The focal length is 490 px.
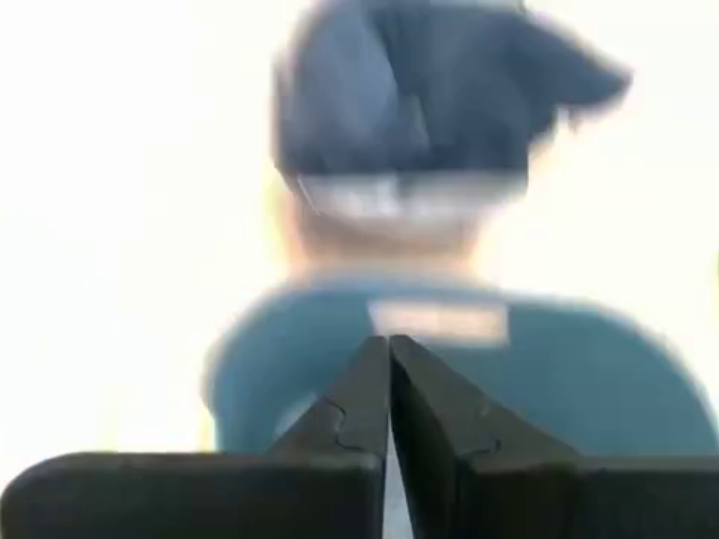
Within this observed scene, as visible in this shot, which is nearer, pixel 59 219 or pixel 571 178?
pixel 59 219

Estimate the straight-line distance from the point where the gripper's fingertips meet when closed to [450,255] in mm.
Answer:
206

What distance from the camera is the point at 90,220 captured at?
0.28 m

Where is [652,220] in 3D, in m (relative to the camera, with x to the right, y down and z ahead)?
(0.202, -0.034, 0.342)

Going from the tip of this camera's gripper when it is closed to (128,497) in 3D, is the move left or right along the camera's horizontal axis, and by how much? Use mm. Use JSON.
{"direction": "left", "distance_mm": 22}

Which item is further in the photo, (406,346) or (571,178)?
(571,178)

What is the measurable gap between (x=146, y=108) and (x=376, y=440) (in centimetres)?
31.8

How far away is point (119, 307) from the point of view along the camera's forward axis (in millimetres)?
264

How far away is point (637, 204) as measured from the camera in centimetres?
34.5

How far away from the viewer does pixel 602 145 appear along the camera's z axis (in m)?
0.36

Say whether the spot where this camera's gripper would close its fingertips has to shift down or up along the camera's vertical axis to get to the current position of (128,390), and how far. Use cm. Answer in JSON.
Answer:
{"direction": "down", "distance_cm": 4.5}

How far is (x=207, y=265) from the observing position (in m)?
0.28

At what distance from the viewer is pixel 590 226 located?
1.089ft

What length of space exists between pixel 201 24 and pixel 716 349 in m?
0.41

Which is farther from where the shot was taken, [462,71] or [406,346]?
[462,71]

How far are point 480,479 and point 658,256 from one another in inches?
13.28

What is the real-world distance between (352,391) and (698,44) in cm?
49.1

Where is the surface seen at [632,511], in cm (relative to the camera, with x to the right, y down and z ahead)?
(2.0, 1.7, 3.5)

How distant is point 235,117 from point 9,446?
0.23m

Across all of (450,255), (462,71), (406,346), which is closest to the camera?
(406,346)

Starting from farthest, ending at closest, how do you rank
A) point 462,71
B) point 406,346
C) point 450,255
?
point 450,255 → point 462,71 → point 406,346

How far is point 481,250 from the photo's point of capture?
31.2 cm

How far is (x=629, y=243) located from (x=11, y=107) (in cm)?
41.6

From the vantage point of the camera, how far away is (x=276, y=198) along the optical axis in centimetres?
30.4

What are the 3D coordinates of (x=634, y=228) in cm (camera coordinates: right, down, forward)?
(18.7, -2.8, 33.8)

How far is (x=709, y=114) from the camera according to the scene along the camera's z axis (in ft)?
1.27

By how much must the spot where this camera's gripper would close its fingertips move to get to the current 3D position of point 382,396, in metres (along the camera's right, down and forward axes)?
(-0.002, 0.000, -0.035)
